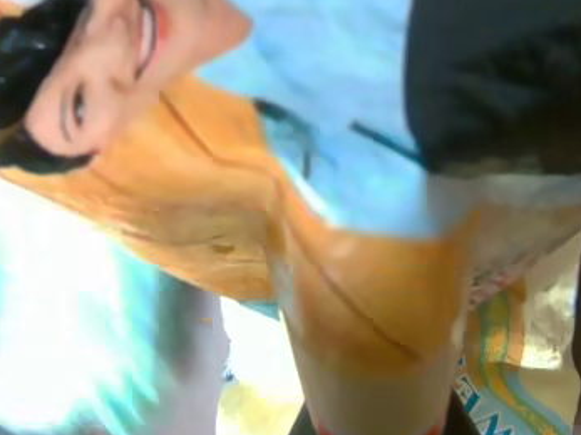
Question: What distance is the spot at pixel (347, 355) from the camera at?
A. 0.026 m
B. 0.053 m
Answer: B

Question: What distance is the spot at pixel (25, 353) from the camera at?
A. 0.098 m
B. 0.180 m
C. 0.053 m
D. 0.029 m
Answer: B

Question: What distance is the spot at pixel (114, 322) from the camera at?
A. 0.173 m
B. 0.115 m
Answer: A

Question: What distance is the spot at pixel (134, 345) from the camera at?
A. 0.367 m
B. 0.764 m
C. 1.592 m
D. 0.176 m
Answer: D

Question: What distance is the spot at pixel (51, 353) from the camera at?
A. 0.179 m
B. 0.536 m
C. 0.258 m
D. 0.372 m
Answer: A

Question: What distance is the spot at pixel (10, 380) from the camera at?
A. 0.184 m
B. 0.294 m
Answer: A

